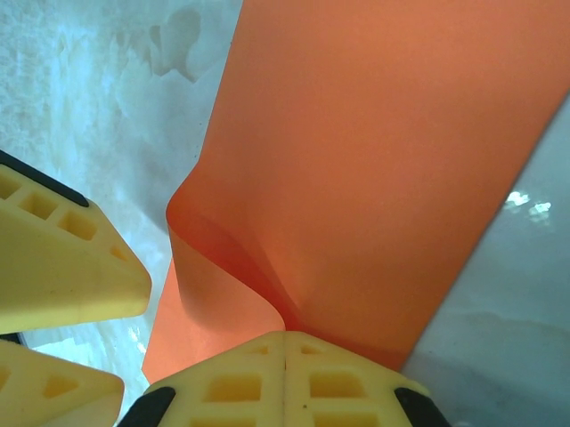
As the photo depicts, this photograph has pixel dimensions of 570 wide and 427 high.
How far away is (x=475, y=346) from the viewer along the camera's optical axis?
7.0cm

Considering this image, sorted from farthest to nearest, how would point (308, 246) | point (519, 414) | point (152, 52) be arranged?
point (152, 52) → point (308, 246) → point (519, 414)

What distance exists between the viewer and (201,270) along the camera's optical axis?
0.13 meters

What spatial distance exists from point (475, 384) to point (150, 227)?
0.443 feet

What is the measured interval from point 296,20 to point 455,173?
0.206ft

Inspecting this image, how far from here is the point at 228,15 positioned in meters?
0.12

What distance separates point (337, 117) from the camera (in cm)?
9.1

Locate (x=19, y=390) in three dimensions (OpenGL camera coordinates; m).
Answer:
(-0.051, -0.033, -0.066)

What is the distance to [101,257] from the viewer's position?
0.10 meters

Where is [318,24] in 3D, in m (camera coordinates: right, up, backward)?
(0.009, 0.052, -0.094)

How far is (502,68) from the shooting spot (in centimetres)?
6.6

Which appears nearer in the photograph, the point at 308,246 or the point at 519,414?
the point at 519,414

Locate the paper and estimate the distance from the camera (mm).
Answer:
[374,159], 84 mm

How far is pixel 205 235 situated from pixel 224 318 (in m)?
0.03

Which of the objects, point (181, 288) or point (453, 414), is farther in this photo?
point (181, 288)

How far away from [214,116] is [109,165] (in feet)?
0.30

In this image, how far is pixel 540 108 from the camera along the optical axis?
63mm

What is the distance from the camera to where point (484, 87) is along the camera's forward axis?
68 mm
